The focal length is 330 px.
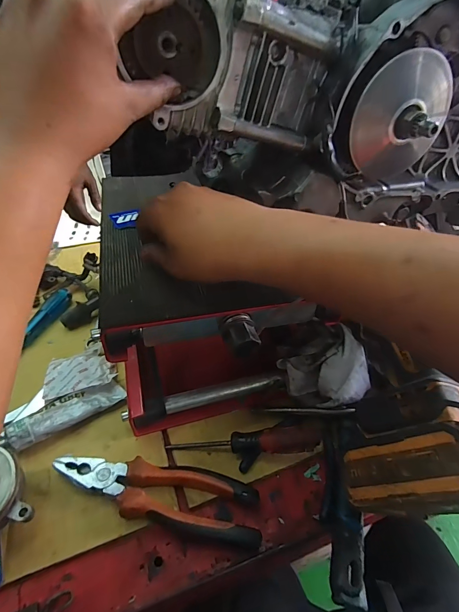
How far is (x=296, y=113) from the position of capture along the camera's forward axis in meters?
0.31

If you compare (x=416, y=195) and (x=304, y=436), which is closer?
(x=304, y=436)

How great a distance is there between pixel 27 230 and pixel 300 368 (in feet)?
0.96

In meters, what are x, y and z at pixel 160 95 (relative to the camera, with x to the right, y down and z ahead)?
(-0.053, -0.160, 0.249)

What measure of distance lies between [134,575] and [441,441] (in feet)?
0.87

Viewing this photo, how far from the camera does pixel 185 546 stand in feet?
0.95

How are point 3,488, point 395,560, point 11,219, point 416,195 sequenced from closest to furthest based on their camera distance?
point 11,219, point 3,488, point 416,195, point 395,560

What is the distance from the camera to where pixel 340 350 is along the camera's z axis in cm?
35.7

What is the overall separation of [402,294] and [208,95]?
22.3 cm

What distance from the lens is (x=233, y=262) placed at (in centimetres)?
22.9

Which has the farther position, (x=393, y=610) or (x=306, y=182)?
(x=393, y=610)

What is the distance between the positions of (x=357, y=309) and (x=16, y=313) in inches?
8.26

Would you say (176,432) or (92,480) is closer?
(92,480)

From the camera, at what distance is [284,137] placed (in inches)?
12.10

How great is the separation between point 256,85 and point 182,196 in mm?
118

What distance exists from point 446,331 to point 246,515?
0.800 ft

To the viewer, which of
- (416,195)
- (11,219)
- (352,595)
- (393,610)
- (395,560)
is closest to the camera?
(11,219)

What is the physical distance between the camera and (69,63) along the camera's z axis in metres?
0.19

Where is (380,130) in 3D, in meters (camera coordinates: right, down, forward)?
(0.135, -0.158, 0.295)

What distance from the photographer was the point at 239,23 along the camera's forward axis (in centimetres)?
24.7

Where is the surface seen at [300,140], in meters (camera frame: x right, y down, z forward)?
(0.067, -0.157, 0.313)

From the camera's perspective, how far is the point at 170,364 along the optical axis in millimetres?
414

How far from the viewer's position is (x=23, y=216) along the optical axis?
191 mm
